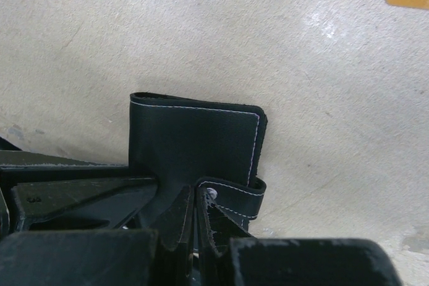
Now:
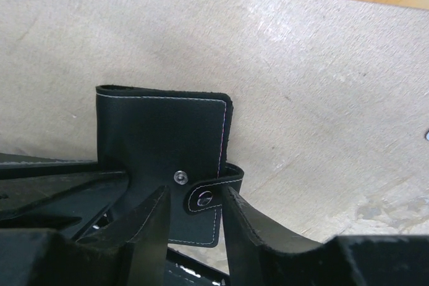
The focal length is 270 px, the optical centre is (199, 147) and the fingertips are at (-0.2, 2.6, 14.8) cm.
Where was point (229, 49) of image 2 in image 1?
[267, 60]
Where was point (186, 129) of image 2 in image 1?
[217, 141]
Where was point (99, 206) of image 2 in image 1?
[127, 211]
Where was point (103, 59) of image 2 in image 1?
[139, 67]
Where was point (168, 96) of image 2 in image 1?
[199, 106]
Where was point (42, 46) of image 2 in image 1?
[84, 53]
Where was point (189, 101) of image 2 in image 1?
[221, 113]
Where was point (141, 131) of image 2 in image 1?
[171, 140]
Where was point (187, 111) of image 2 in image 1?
[218, 122]
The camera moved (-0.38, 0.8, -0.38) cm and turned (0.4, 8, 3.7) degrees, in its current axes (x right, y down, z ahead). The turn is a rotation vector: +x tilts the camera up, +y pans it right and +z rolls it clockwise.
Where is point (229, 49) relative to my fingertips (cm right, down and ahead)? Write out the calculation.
In image 1: (267, 60)
Lens distortion: small
Corrected for the turn = (267, 60) rotated by (-0.4, -8, -3.7) degrees = (222, 61)
Shift in y = 61 − 49 = 12 px
Pixels from centre = 61 − 147 = -86 px
Depth = (focal length × move down − pixels from centre × move ahead) / shift = (270 × 0.8 − (-86) × (-0.38)) / 12 = (216 − 32.68) / 12 = 183.32 / 12 = 15.3 cm
Right of the camera = (x − centre x) × depth / focal length = (229 − 199) × 15.3 / 270 = 1.7 cm
Down from the camera = (y − centre y) × depth / focal length = (49 − 147) × 15.3 / 270 = -5.6 cm
From the fingertips = (right, down, depth) − fingertips = (1.7, -5.6, 15.3) − (-0.2, 2.6, 14.8) = (1.9, -8.2, 0.5) cm
Between the fingers? no
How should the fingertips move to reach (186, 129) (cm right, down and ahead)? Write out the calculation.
In image 1: (217, 141)
Lens distortion: small
Corrected for the turn = (217, 141) rotated by (-0.4, -8, -3.7) degrees = (179, 143)
Shift in y = 143 − 129 = 14 px
Pixels from centre = 143 − 147 = -4 px
Depth = (focal length × move down − pixels from centre × move ahead) / shift = (270 × 0.8 − (-4) × (-0.38)) / 14 = (216 − 1.52) / 14 = 214.48 / 14 = 15.3 cm
Right of the camera = (x − centre x) × depth / focal length = (186 − 199) × 15.3 / 270 = -0.7 cm
Down from the camera = (y − centre y) × depth / focal length = (129 − 147) × 15.3 / 270 = -1.0 cm
From the fingertips = (right, down, depth) − fingertips = (-0.7, -1.0, 15.3) − (-0.2, 2.6, 14.8) = (-0.5, -3.6, 0.5) cm
Between the fingers? no
